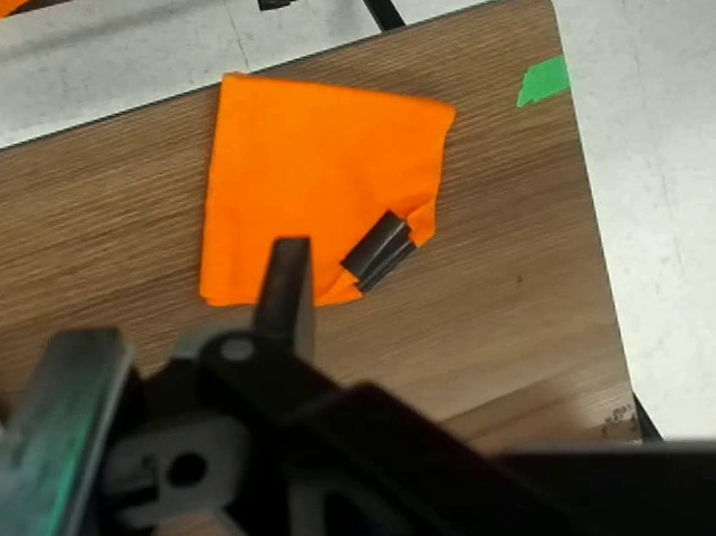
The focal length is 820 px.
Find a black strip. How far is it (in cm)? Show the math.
Pixel: (378, 250)
Edges: (354, 277), (407, 224)
Apparent span = sqrt((407 - 354)**2 + (277 - 224)**2) = 75 px
Physical span ~ 5.1 cm
Depth = focal length * physical span / apparent span = 820 * 5.1 / 75 = 55.8 cm
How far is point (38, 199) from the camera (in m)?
0.507
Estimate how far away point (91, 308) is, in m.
0.530
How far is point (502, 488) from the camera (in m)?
0.081
